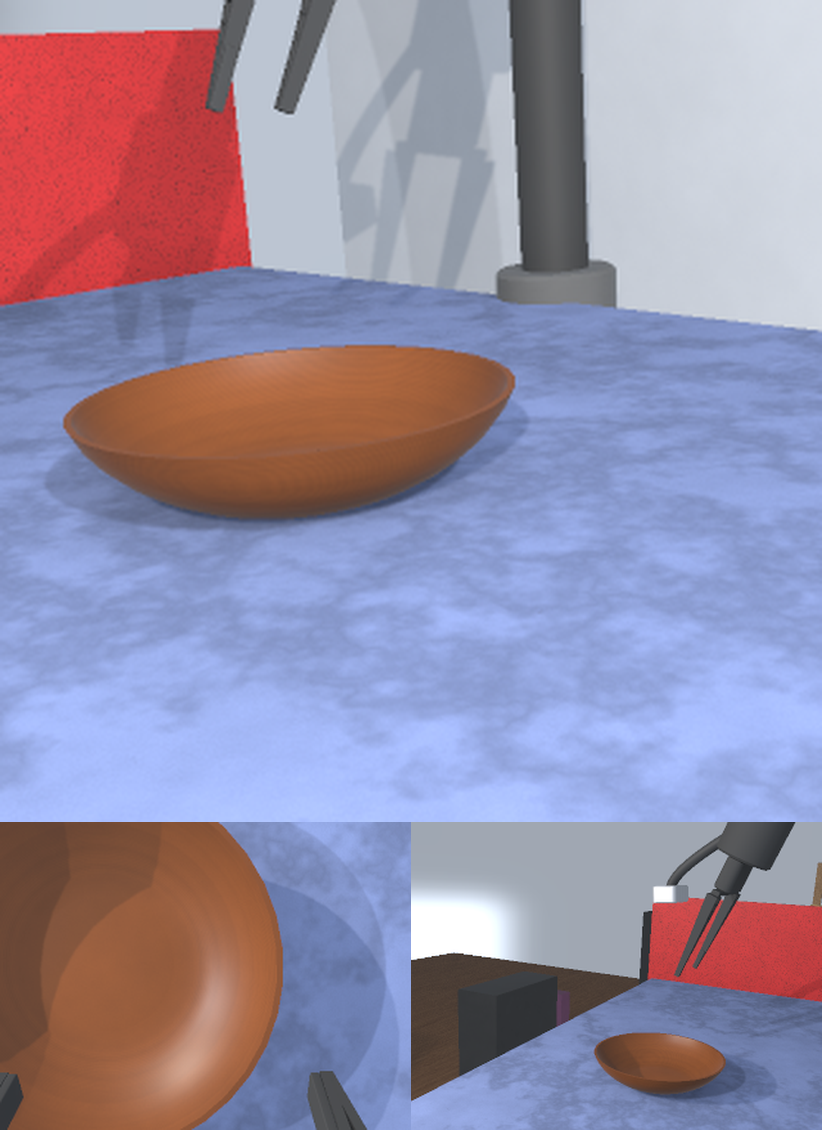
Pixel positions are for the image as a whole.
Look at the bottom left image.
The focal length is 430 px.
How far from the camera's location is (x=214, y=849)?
0.670 feet

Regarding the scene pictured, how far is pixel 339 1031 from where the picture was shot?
246 mm

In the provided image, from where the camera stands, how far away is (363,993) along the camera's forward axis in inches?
9.61

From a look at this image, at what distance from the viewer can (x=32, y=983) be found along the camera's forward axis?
0.23m

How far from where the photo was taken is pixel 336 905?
23.8cm

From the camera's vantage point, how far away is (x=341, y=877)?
0.24 metres
